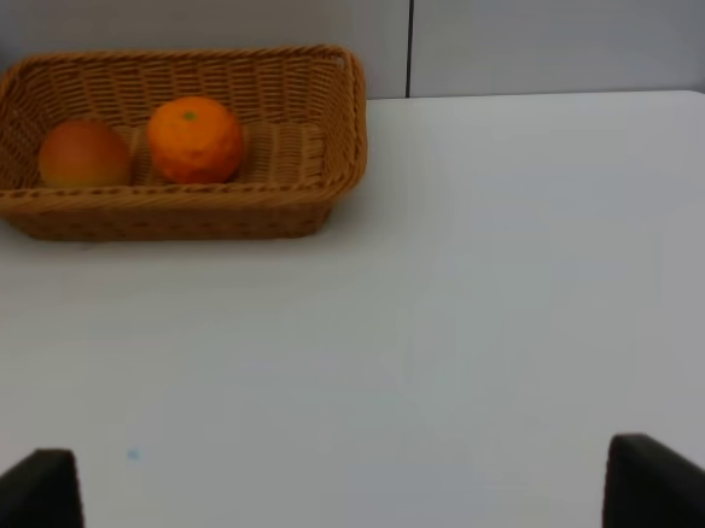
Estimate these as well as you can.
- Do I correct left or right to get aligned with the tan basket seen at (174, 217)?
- left
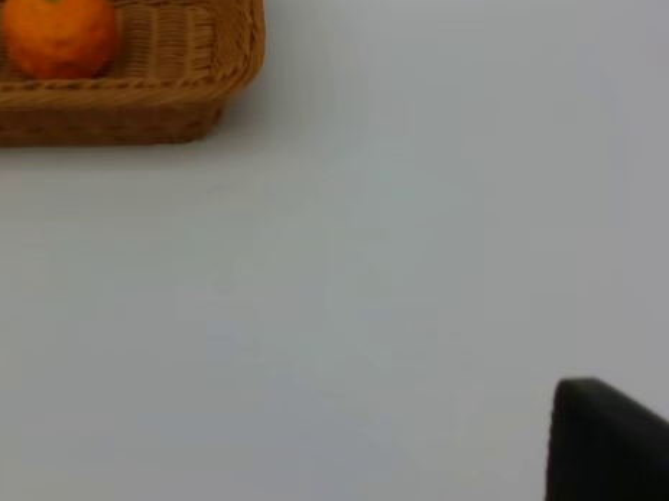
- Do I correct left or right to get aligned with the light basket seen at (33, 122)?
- left
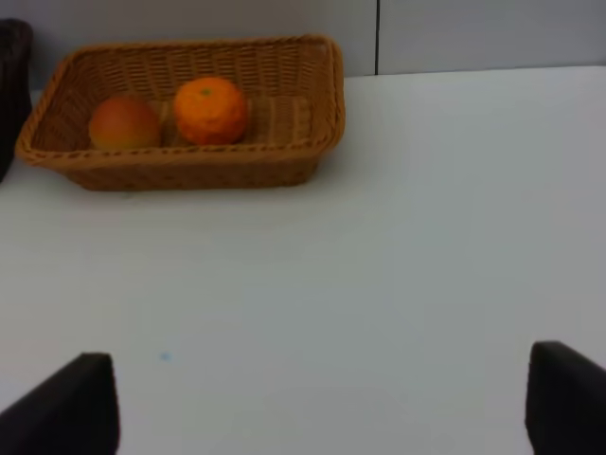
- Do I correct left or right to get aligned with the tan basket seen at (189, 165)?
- left
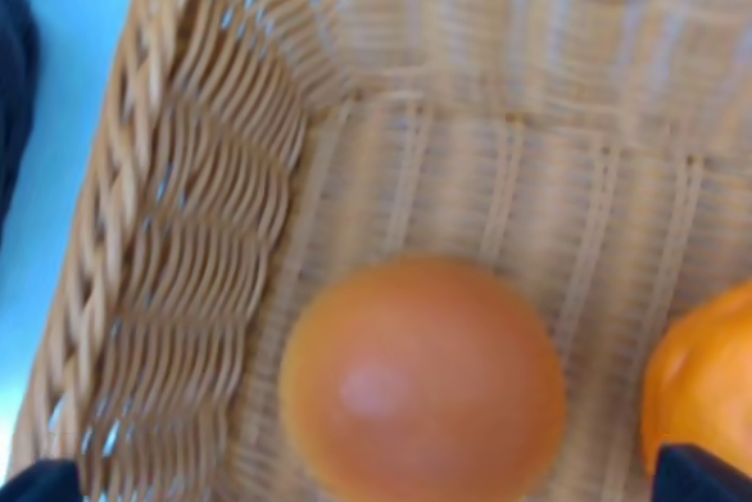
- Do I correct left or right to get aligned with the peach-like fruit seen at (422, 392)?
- right
